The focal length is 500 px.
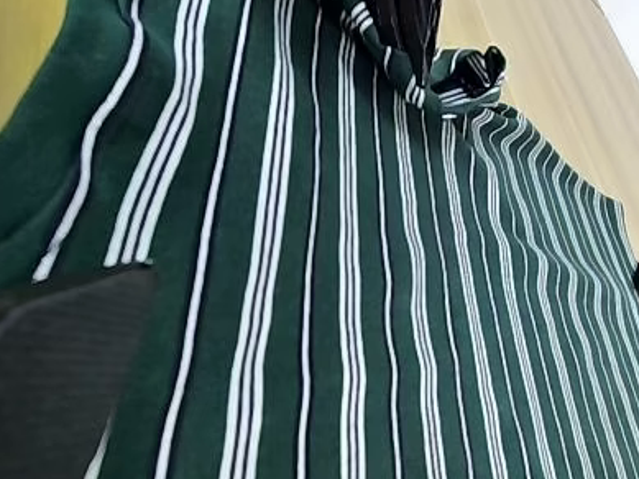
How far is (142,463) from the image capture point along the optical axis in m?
0.13

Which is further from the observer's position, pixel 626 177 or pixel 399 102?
pixel 626 177

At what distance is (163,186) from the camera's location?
0.510ft

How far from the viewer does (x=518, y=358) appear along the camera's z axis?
261 millimetres

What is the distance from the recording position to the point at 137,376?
0.13 metres

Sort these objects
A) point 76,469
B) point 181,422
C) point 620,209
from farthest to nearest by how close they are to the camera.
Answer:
point 620,209 → point 181,422 → point 76,469

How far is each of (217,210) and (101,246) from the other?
4.0cm

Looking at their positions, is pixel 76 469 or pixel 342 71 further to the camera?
pixel 342 71

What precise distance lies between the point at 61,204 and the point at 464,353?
0.586 ft

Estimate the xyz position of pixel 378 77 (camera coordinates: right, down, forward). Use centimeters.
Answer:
(3.2, -8.7, 26.6)

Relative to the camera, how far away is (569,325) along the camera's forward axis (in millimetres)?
313

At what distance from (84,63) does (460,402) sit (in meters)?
0.19

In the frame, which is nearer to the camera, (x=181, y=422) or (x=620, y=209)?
(x=181, y=422)

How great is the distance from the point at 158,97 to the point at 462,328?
16.8cm

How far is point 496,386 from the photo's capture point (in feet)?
0.79

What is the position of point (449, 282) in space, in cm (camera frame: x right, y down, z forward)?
(6.5, 2.2, 24.5)

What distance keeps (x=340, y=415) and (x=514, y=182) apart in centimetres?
23.6

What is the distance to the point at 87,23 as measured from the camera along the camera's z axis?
6.16 inches

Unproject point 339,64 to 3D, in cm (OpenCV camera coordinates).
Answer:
(1.0, -8.6, 24.5)

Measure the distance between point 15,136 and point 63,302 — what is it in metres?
0.09

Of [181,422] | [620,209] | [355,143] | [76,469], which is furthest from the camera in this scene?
[620,209]

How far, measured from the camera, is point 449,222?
0.27 meters

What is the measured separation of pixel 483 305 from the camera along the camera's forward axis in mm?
258
